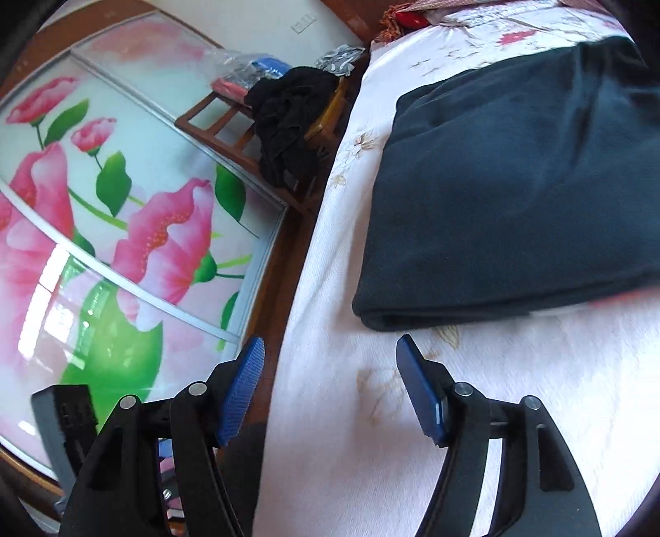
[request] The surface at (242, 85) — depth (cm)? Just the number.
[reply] 80.1
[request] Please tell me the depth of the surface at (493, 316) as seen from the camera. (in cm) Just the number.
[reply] 11.3
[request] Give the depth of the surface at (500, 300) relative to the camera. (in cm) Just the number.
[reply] 8.8
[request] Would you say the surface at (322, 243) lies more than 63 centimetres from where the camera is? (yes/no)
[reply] No.
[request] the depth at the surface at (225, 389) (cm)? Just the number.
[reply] 7.5
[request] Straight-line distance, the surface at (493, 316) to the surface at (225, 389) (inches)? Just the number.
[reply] 5.0
